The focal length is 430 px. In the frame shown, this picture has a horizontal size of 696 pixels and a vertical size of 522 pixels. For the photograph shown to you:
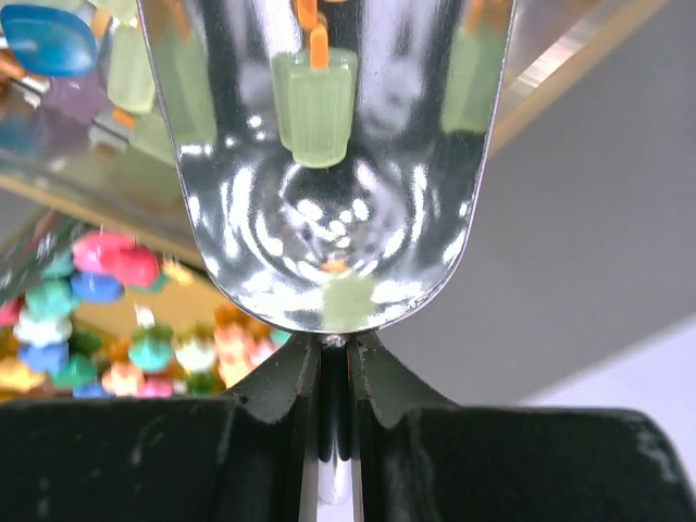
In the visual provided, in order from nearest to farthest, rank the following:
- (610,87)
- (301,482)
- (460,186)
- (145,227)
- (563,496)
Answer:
(563,496) < (301,482) < (460,186) < (145,227) < (610,87)

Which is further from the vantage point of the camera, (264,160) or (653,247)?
(653,247)

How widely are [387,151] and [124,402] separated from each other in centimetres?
7.1

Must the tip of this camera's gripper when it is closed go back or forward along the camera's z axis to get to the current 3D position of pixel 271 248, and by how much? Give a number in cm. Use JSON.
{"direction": "back", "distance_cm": 5.5}

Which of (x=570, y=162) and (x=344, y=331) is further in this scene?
(x=570, y=162)

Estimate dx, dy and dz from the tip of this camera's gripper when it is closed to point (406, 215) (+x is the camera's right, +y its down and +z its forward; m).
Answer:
(0.017, -0.031, -0.052)

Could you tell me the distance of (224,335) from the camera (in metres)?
0.25

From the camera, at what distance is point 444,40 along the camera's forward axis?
7.8 centimetres

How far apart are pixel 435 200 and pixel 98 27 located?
122 millimetres

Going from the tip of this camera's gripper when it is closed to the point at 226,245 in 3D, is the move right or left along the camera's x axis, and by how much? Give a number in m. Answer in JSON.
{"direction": "left", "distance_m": 0.023}

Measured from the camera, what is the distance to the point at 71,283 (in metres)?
0.20

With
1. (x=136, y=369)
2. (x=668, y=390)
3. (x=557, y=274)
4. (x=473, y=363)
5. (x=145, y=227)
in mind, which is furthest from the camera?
(x=668, y=390)

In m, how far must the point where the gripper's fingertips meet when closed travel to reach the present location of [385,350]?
0.04

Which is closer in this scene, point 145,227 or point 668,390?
point 145,227

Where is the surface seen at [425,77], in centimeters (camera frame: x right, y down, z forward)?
(1.5, -3.6, 8.2)

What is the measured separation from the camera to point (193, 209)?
9.0 cm

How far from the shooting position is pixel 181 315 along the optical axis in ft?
0.79

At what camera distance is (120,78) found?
146 mm

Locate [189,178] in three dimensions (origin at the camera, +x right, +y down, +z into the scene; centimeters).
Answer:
(-3.3, -1.8, 8.8)

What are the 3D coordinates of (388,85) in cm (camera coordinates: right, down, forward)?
(0.8, -3.4, 8.1)

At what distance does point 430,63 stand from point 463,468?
0.07 meters

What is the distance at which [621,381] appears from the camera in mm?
427

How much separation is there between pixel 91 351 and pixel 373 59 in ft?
0.81

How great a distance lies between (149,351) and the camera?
24.4cm

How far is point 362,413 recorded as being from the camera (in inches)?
2.83

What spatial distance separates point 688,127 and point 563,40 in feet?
0.39

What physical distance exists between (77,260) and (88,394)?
0.11 metres
